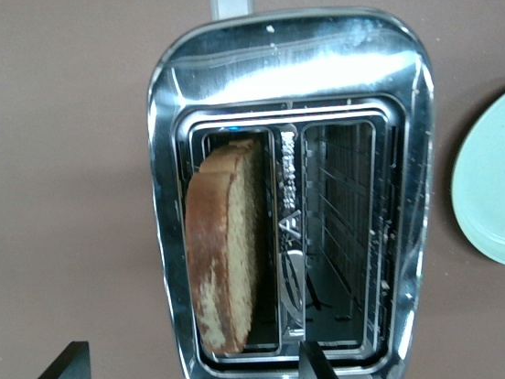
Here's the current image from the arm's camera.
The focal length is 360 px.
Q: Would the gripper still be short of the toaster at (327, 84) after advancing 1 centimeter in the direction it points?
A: yes
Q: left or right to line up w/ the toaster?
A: right
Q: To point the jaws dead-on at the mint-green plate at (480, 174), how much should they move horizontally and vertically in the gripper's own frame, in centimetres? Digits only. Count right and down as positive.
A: [+27.4, -8.6]
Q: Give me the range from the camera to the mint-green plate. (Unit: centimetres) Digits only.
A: 35.2
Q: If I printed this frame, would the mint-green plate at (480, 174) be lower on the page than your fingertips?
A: no
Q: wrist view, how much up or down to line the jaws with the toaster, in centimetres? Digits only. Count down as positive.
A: -12.5
